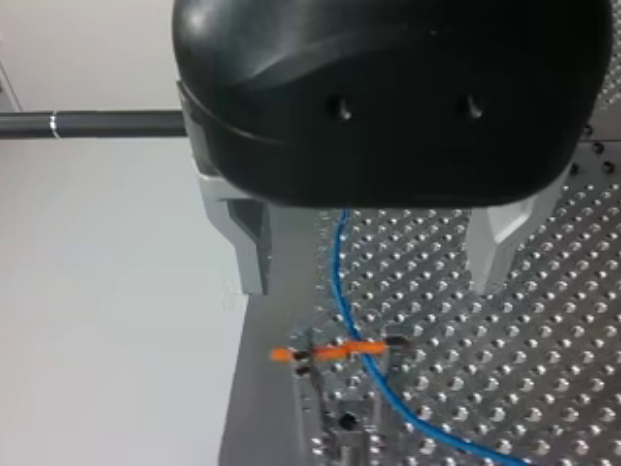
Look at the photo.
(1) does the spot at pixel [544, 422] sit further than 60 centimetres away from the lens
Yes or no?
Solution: No
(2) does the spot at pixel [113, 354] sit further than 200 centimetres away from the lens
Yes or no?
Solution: No
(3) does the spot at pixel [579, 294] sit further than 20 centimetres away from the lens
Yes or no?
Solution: Yes
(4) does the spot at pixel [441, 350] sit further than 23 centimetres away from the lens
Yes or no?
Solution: Yes
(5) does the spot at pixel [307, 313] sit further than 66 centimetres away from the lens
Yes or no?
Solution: No
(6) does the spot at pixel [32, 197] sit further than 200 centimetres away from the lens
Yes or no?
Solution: No
